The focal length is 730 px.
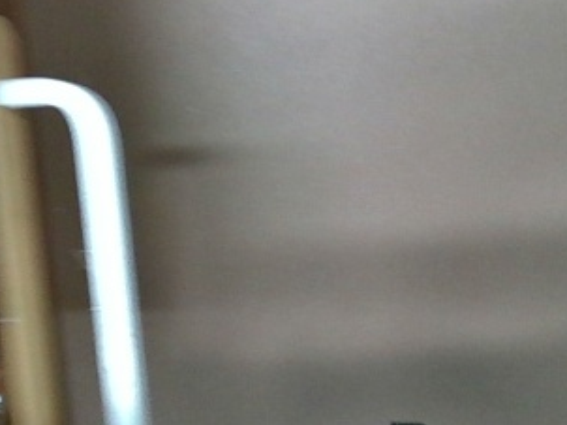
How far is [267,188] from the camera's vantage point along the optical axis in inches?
14.11

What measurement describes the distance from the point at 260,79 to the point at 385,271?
4.39 inches

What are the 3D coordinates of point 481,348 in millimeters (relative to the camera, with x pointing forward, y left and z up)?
(368, -95, -65)

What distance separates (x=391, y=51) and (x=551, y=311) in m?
0.146

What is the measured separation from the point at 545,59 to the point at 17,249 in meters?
0.256

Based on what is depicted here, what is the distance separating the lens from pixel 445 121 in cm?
34.9

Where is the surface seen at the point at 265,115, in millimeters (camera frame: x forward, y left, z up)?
(352, 9, 47)

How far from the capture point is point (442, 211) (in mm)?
356

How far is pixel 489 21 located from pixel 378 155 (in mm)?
80

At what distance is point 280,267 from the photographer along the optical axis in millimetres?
365

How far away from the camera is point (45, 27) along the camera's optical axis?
0.349m

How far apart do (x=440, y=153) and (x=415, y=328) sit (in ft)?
0.283

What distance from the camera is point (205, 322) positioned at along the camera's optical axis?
372 millimetres

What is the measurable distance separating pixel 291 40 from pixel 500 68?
0.098 metres

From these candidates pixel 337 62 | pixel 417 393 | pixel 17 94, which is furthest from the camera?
pixel 417 393

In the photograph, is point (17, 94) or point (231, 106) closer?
point (17, 94)

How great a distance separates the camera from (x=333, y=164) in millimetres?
355

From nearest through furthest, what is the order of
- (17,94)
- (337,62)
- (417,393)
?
(17,94), (337,62), (417,393)

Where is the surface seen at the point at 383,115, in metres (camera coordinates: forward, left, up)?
(0.349, -0.047, 0.046)

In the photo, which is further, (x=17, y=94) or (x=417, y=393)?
(x=417, y=393)

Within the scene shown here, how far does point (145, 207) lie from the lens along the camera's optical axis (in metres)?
0.363

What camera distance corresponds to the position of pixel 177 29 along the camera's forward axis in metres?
0.346
